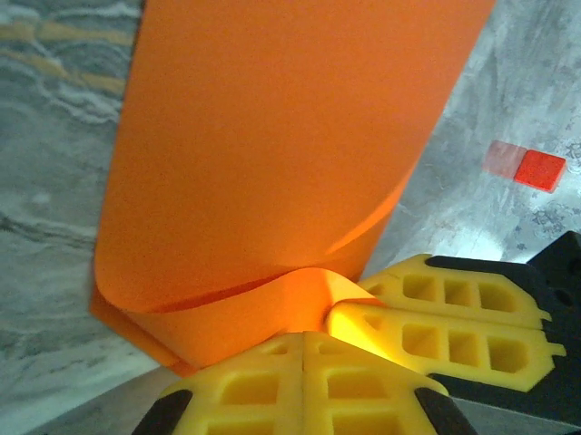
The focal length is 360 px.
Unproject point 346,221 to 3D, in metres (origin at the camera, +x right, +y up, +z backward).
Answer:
(0.016, -0.001, -0.111)

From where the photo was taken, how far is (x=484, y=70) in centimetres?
14.7

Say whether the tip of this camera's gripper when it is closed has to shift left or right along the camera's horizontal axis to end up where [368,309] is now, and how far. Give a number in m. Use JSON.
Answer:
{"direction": "right", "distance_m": 0.022}

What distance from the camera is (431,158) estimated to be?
0.143m

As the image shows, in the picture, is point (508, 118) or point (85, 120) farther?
point (508, 118)

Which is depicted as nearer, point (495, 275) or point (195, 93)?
point (195, 93)

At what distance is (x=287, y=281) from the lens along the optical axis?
96 millimetres

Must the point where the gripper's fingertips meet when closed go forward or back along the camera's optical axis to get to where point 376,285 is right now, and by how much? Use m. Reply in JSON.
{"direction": "forward", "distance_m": 0.029}

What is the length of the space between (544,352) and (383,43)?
95 millimetres

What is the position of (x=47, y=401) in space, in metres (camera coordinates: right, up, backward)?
(-0.041, -0.030, -0.058)

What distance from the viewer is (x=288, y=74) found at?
0.224 ft

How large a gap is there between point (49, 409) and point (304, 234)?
63 mm

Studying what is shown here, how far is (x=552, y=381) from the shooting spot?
0.094 meters

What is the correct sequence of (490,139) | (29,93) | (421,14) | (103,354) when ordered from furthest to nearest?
(490,139)
(421,14)
(103,354)
(29,93)

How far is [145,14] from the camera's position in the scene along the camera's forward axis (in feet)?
0.148

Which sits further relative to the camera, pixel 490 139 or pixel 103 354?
pixel 490 139

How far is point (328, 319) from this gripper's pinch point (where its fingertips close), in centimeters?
2.5

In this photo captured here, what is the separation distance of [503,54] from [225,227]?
0.156 meters

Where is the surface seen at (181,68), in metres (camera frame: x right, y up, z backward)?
(-0.017, 0.022, -0.052)

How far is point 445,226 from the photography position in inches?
8.07

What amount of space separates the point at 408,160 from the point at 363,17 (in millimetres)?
61

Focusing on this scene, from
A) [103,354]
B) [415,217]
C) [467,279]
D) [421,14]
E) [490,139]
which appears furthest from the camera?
[490,139]

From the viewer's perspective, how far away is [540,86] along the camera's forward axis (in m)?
0.243

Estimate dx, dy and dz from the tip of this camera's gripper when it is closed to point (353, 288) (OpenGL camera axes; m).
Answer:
(0.018, 0.012, -0.022)

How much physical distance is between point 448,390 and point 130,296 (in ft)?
0.270

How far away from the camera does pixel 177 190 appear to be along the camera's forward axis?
6.0 centimetres

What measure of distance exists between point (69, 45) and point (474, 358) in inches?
4.51
